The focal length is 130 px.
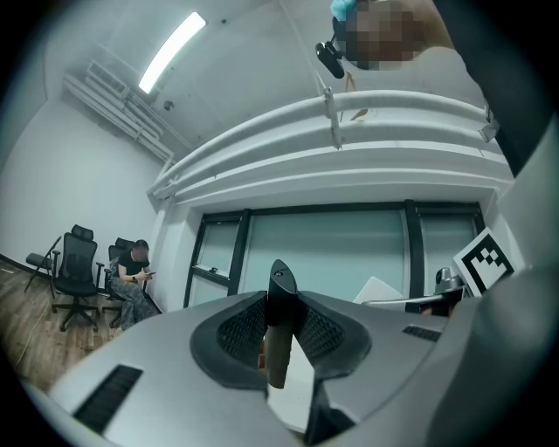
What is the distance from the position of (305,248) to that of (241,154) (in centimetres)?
101.0

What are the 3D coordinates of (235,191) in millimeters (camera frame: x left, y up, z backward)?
(491, 360, -1397)

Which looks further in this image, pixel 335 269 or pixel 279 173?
pixel 279 173

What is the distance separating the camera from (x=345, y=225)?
3.693 ft

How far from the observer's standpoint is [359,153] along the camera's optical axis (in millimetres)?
830

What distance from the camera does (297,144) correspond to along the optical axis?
0.853m

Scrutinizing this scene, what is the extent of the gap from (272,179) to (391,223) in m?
1.172

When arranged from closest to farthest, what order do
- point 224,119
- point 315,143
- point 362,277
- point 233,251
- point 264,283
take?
point 315,143 → point 362,277 → point 264,283 → point 233,251 → point 224,119

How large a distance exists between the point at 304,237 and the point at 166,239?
7.483ft

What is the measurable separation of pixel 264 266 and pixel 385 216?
4.149 ft

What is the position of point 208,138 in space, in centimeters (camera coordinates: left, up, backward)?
(136.2, 163.8, -208.1)

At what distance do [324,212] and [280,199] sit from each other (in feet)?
1.457

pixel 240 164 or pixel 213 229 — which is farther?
pixel 213 229

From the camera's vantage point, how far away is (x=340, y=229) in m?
1.138

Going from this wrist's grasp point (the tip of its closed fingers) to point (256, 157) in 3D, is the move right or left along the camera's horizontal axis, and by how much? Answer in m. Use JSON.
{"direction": "left", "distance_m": 0.202}

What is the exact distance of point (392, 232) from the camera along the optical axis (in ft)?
3.050

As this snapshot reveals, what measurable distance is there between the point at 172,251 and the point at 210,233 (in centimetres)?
64.5

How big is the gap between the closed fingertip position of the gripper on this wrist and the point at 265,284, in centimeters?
129.6

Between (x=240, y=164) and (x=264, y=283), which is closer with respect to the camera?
(x=240, y=164)

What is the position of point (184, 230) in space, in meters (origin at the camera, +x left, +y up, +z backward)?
(1.385, -0.100, -1.684)

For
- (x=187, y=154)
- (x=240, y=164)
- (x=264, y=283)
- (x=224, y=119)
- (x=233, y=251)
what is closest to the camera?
(x=240, y=164)

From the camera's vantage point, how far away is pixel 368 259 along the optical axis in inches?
37.71

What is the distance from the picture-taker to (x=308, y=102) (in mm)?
578

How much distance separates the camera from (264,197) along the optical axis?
1.255 m

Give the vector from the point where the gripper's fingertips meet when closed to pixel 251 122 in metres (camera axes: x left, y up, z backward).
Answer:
(0.193, 0.730, -0.633)

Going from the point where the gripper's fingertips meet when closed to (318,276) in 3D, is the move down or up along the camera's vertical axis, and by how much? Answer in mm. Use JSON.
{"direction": "down", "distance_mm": 406}

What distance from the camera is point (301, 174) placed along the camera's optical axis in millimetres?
1111
